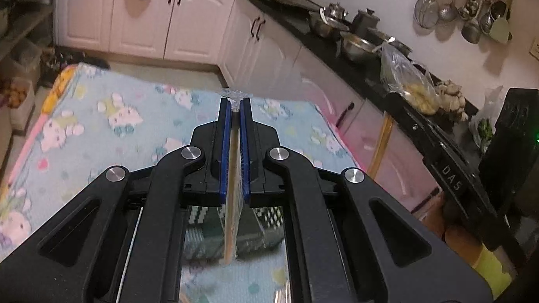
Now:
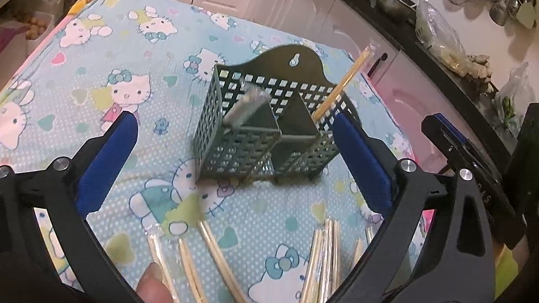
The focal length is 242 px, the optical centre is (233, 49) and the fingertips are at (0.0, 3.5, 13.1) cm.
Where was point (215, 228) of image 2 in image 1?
[191, 297]
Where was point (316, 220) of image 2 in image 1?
[277, 283]
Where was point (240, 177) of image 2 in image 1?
[208, 258]
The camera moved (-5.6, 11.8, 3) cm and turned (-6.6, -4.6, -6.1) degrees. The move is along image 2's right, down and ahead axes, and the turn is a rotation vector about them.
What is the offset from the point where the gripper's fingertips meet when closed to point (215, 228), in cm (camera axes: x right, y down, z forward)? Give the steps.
Match in image 1: (191, 297)
Lens distortion: too large to triangulate
Depth ≈ 20.4 cm
Right of the camera ≈ -2.0 cm
Down from the camera ≈ 19.0 cm
From the fingertips = (right, down, depth) - fingertips = (-2.0, 19.0, 20.4) - (0.0, 3.5, 13.1) = (-2.0, 15.5, 7.3) cm
Between the fingers? no
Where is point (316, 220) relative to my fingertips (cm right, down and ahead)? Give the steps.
Match in image 1: (277, 283)
Lens distortion: too large to triangulate
Depth ≈ 23.8 cm
Right of the camera ≈ 10.6 cm
Down from the camera ≈ 21.8 cm
From the fingertips = (right, down, depth) - fingertips = (10.6, 21.8, 23.8) - (0.0, 3.5, 13.1) = (10.6, 18.3, 10.7) cm
Between the fingers? no
